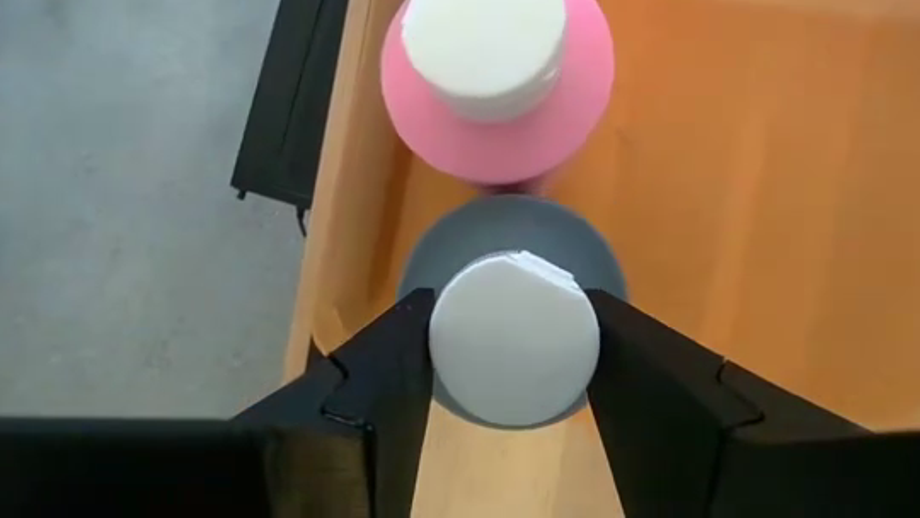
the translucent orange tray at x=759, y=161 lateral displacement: Right by 117 mm.
